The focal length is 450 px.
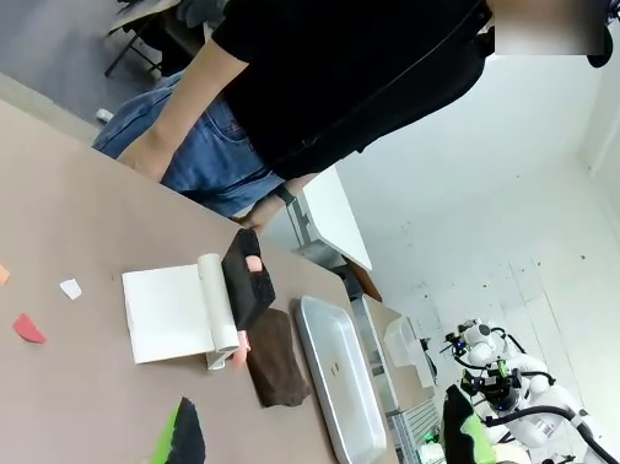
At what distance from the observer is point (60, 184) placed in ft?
1.384

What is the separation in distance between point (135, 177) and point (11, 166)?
0.671 feet

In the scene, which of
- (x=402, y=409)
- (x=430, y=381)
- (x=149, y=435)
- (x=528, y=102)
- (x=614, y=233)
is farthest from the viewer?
(x=614, y=233)

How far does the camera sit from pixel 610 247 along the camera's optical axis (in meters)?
3.242

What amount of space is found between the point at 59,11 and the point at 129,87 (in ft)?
1.858

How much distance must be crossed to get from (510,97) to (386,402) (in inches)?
84.23

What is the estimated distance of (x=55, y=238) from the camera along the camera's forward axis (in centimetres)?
38.6

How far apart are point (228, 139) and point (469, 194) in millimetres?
3405

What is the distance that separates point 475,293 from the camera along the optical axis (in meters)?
3.697

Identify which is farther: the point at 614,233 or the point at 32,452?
the point at 614,233

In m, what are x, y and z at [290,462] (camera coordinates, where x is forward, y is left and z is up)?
(0.595, 0.026, -0.338)

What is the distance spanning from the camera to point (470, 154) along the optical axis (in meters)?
3.296

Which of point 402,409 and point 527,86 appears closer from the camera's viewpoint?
point 402,409

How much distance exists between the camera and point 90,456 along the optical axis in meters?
0.311

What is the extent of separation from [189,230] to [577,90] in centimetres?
313.4

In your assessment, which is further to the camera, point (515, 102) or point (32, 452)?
point (515, 102)

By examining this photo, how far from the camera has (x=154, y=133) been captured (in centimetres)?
70.3

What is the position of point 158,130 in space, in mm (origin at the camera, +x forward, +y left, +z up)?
(702, 249, 172)

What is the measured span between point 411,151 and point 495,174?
97.2cm

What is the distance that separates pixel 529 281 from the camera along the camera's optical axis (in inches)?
138.25

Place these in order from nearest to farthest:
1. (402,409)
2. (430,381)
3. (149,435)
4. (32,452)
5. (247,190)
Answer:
(32,452)
(149,435)
(247,190)
(402,409)
(430,381)

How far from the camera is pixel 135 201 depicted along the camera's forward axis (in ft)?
1.757

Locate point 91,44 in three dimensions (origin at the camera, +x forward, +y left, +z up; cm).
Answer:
(193.8, 108.9, 97.0)
